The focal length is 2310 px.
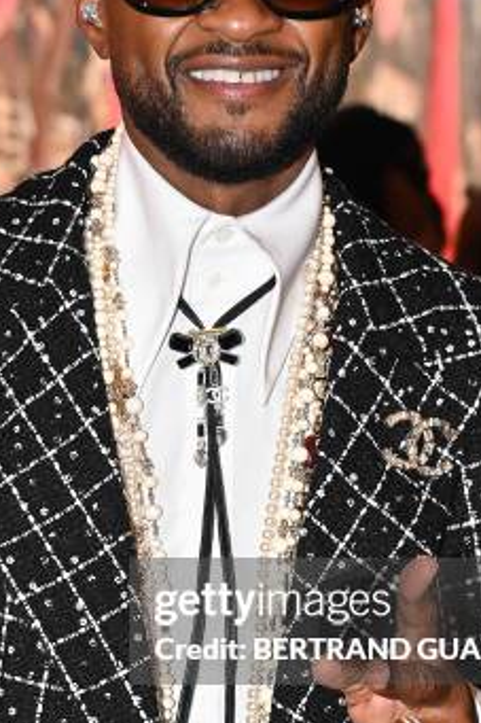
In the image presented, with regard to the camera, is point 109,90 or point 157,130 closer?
point 157,130

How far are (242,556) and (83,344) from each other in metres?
0.27

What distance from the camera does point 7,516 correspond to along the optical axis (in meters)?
2.25

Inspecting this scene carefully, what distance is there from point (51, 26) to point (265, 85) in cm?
387

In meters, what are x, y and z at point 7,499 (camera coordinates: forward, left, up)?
(2.26, 0.23, -0.13)

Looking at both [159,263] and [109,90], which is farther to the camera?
[109,90]

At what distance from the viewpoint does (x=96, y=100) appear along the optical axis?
246 inches

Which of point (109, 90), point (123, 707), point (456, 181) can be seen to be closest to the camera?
point (123, 707)

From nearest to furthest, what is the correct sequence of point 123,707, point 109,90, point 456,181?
1. point 123,707
2. point 109,90
3. point 456,181

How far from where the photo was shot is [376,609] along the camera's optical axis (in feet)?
7.63

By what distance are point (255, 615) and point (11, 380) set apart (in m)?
0.34

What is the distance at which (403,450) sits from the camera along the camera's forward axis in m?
2.39

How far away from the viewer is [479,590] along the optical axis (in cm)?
241

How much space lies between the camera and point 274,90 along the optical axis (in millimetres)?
2306

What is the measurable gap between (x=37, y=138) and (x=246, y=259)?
3.71 metres

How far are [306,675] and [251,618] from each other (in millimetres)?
89

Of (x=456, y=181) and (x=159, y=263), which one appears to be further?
(x=456, y=181)

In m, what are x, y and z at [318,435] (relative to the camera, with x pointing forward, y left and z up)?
(2.37, -0.08, -0.08)

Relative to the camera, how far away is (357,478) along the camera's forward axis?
2356 millimetres

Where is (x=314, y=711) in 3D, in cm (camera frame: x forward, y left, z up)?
(227, -7, -34)

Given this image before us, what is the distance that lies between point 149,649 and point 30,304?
1.23ft

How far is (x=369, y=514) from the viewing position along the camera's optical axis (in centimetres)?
234

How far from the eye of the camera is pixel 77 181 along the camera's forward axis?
2456 mm
